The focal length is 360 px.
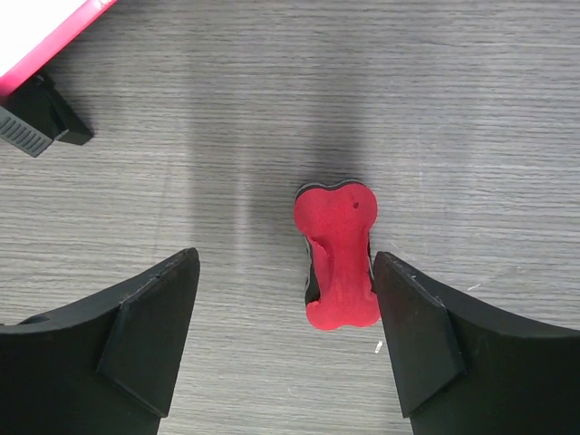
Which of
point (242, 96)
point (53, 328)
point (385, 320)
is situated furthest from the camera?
point (242, 96)

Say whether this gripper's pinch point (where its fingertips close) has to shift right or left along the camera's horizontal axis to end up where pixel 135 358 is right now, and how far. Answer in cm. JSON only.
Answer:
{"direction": "left", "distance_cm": 3.7}

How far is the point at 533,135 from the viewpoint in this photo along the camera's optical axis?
16.5 cm

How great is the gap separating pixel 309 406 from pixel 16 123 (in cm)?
21.3

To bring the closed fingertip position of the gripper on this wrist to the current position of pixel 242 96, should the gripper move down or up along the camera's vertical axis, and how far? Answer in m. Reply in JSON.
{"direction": "up", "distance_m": 0.075}

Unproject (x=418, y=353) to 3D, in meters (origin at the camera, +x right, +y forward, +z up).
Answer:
(0.035, 0.098, -0.038)

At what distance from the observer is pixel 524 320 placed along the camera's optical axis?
0.078 m

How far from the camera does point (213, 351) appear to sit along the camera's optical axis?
0.211 meters

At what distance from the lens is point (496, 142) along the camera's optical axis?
16.7 cm

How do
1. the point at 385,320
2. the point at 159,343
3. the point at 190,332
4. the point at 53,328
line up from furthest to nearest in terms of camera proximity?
the point at 190,332, the point at 385,320, the point at 159,343, the point at 53,328

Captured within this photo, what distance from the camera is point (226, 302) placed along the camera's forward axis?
201 mm

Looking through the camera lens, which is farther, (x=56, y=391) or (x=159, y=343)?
(x=159, y=343)

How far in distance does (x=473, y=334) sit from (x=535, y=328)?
0.041 ft

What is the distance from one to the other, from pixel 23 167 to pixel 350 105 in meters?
0.172

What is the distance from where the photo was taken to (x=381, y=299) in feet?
0.453

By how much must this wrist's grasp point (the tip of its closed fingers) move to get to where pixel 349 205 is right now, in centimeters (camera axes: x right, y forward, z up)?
(2.9, 1.1, 2.3)

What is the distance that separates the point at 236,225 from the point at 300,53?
8.9cm

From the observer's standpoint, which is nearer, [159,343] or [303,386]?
[159,343]

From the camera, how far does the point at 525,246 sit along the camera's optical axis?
181 millimetres

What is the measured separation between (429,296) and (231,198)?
11.5 centimetres

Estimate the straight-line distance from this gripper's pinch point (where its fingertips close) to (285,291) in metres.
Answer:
0.052

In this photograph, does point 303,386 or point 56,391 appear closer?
point 56,391

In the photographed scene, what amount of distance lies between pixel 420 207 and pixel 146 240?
0.145 meters

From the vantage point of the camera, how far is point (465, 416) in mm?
75

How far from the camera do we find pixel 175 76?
0.167 metres

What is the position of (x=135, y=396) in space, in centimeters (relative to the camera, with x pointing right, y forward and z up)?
(-4.0, 9.1, -4.6)

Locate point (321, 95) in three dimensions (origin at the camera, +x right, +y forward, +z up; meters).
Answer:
(0.014, 0.166, 0.057)
